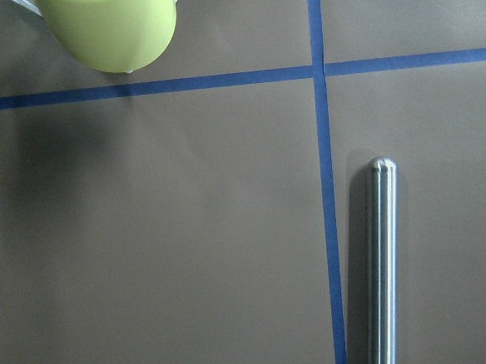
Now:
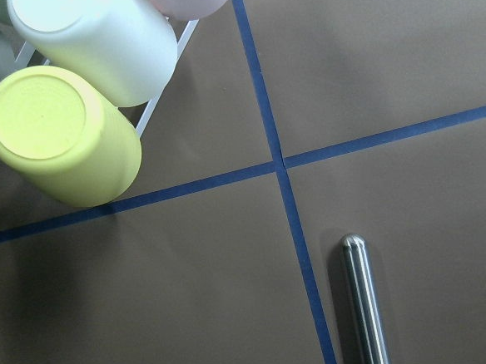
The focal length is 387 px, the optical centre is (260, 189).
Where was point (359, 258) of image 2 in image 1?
[388, 182]
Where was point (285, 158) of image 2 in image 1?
[325, 64]
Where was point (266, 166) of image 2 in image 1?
[304, 70]
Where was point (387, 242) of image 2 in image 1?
[417, 172]
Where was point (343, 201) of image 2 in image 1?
[379, 121]
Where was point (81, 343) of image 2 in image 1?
[80, 228]
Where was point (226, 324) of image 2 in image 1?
[235, 231]
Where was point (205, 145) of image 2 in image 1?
[240, 35]
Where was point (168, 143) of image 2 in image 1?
[199, 26]
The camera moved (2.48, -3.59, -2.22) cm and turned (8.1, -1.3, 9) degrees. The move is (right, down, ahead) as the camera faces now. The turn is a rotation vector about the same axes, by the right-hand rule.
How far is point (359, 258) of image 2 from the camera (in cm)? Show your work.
In image 1: (388, 182)
Lens distortion: small
Without the rotation = (388, 182) rotated by (-8.1, 1.3, -9) degrees = (400, 216)
Disparity in y = 216 − 258 = -42 px
Pixels from centre = 216 − 189 = 27 px
Depth = (focal length × move down − pixels from centre × move ahead) ÷ disparity = (387 × (-3.59) − 27 × (-2.22)) ÷ (-42) = (-1389.33 − (-59.94)) ÷ (-42) = -1329.39 ÷ (-42) = 31.7 cm
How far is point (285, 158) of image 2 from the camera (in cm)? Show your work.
In image 1: (325, 64)
Lens distortion: small
Without the rotation = (325, 64) rotated by (-8.1, 1.3, -9) degrees = (316, 113)
Disparity in y = 113 − 158 = -45 px
Pixels from centre = 113 − 189 = -76 px
Depth = (focal length × move down − pixels from centre × move ahead) ÷ disparity = (387 × (-3.59) − (-76) × (-2.22)) ÷ (-45) = (-1389.33 − 168.72) ÷ (-45) = -1558.05 ÷ (-45) = 34.6 cm
